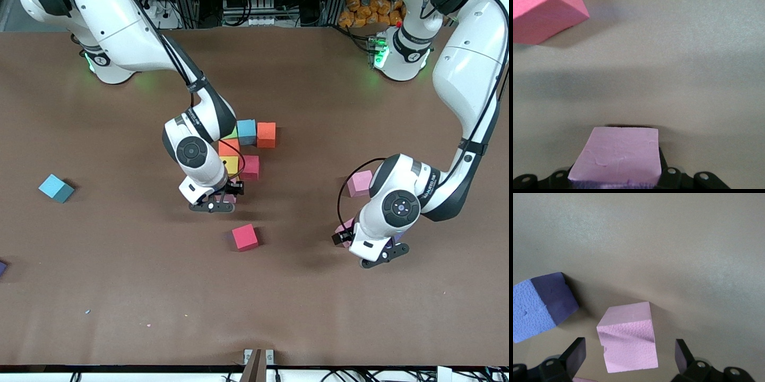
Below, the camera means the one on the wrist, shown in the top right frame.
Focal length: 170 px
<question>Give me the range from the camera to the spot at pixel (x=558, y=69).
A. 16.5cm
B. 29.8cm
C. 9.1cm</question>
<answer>A. 16.5cm</answer>
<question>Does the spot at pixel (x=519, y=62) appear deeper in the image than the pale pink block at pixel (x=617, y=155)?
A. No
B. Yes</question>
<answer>B. Yes</answer>
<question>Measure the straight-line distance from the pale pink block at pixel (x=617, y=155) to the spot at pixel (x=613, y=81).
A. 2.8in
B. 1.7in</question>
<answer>A. 2.8in</answer>
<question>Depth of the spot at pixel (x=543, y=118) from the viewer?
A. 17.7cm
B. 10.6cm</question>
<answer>A. 17.7cm</answer>
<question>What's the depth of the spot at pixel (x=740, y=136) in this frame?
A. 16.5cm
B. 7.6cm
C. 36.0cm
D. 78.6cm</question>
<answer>A. 16.5cm</answer>
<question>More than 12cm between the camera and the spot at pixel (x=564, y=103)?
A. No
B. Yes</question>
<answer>B. Yes</answer>
